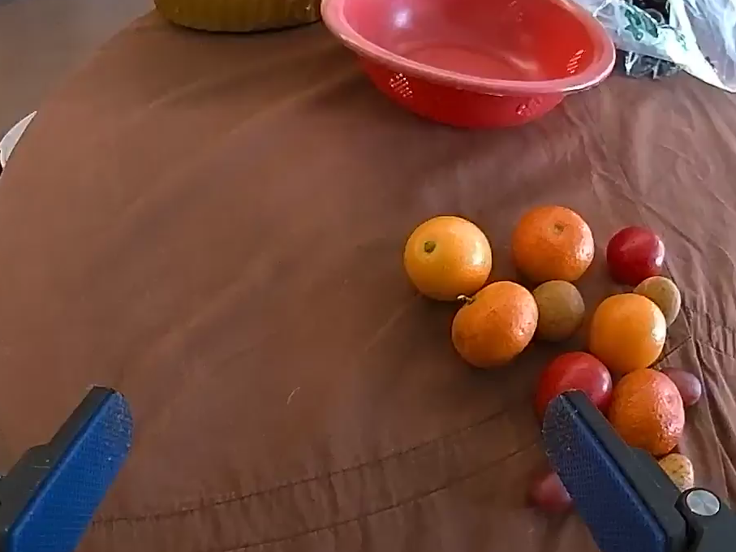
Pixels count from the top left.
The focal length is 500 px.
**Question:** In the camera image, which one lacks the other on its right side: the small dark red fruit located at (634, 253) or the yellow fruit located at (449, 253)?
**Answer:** the small dark red fruit

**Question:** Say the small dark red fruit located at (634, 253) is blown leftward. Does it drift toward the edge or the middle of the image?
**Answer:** the middle

